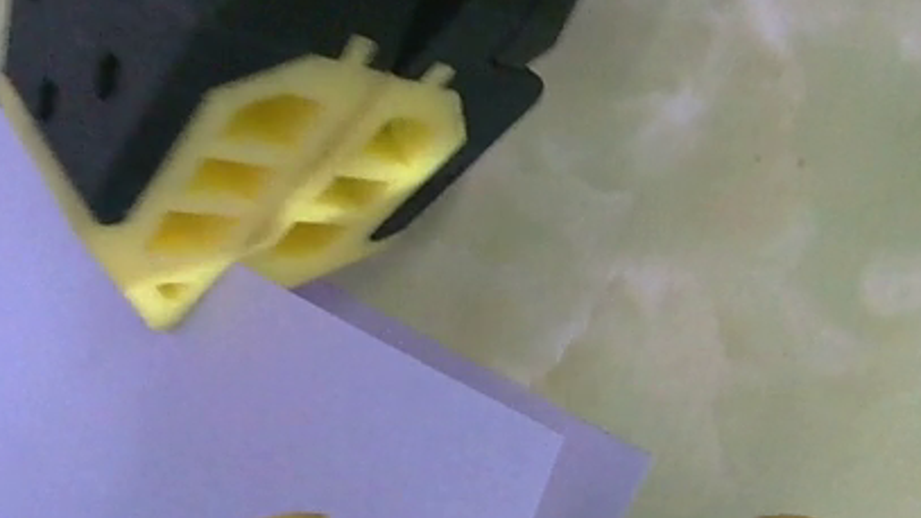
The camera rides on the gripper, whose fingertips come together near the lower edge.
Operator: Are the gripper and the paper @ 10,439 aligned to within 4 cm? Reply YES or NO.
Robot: NO
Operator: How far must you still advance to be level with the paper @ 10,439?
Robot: The paper @ 10,439 lies ahead of the gripper tips, along the gripper axis, by 3.6 cm.
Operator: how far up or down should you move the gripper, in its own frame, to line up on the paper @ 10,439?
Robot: In the end effector's frame, the vertical correction needed to align with the paper @ 10,439 is 2.6 cm down.
